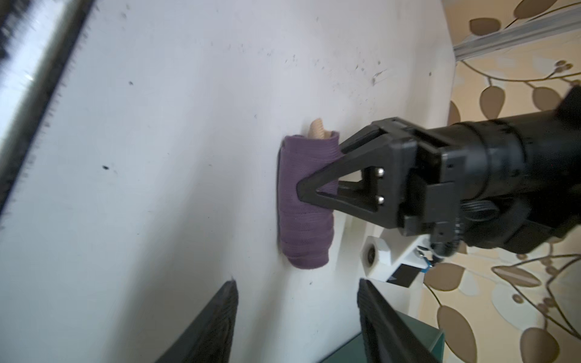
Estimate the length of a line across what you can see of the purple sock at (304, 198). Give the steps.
Physical size: about 12.3 cm
Opposite edges: (297, 267), (314, 120)
Size in pixels = sqrt((314 - 297)^2 + (267 - 120)^2) = 148 px
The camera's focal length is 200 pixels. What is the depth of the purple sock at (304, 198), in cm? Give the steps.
Distance from the camera = focal length * physical size / size in pixels = 200 * 12.3 / 148 = 16.6 cm
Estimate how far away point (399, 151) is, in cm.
13.9
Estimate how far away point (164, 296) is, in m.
0.133
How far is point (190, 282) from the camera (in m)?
0.143
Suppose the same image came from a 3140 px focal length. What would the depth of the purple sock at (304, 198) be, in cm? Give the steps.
Distance from the camera = focal length * physical size / size in pixels = 3140 * 12.3 / 148 = 261.0 cm
